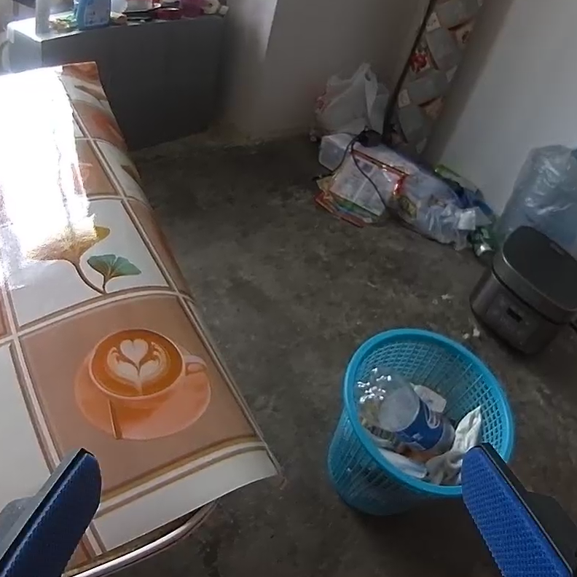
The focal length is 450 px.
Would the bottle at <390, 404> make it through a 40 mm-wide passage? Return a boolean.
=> False
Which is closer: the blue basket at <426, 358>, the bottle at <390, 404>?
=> bottle
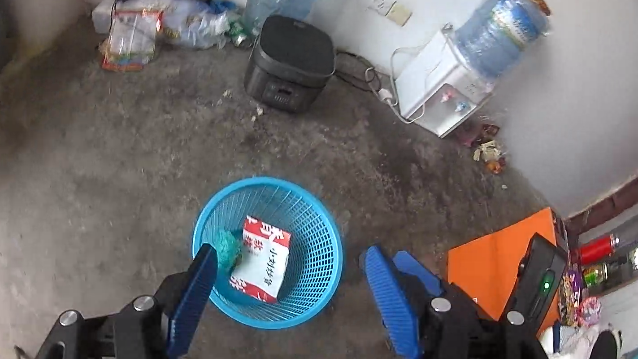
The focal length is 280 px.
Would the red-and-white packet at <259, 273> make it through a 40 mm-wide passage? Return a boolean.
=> False
